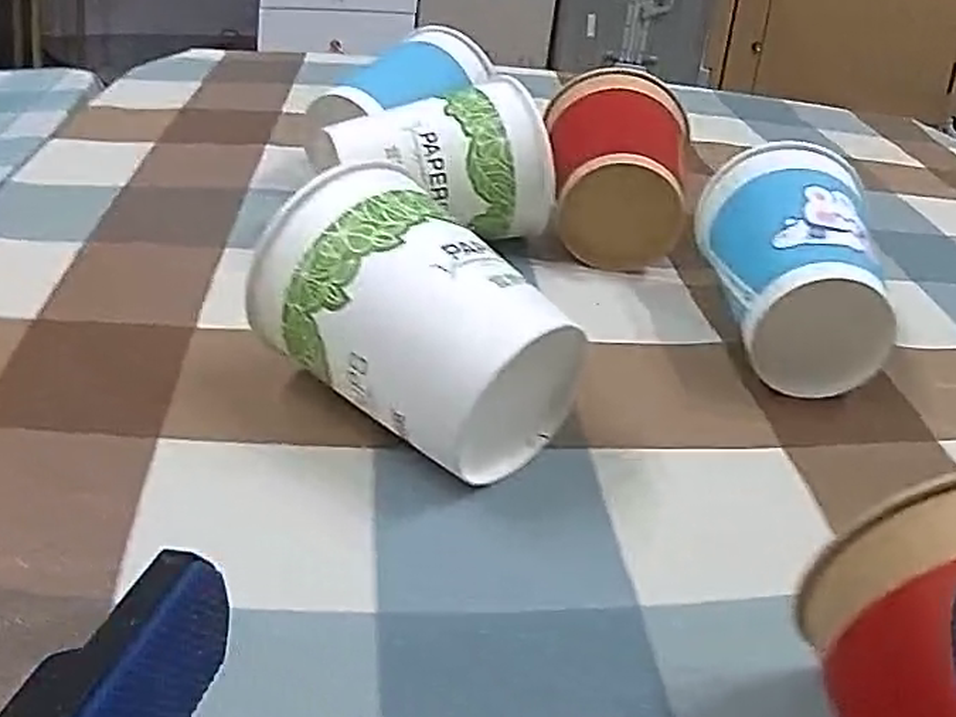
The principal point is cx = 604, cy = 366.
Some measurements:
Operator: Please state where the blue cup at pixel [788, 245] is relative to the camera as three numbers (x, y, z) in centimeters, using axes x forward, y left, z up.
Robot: (32.2, -7.3, 2.9)
